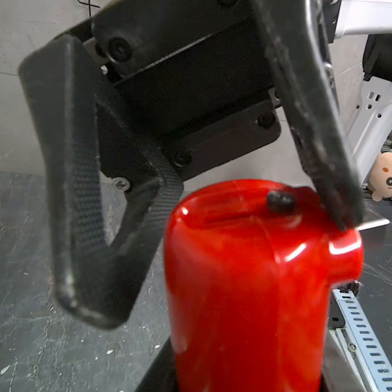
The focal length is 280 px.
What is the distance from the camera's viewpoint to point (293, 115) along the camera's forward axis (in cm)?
5.9

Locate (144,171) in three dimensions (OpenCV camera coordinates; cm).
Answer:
(-2.0, -1.0, 12.1)

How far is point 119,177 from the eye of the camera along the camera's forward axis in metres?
0.126

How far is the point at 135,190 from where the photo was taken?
0.128m

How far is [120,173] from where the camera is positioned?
12.4 cm

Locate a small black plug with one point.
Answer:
(280,199)

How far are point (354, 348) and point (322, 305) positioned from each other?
0.462 meters

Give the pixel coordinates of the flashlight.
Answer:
(248,308)

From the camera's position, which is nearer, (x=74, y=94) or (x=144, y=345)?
(x=74, y=94)

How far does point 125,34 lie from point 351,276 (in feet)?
0.318

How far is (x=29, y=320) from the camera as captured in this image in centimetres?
42.8

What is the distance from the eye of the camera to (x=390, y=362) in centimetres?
39.2

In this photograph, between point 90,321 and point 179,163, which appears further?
point 179,163

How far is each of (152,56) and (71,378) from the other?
0.383 m

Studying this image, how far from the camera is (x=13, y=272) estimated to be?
19.23 inches

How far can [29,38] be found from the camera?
64.0cm

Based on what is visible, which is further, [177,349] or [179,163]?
[179,163]

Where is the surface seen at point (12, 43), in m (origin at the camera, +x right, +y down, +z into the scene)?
(-0.368, -0.297, 0.646)

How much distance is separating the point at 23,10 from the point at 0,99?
0.189 m
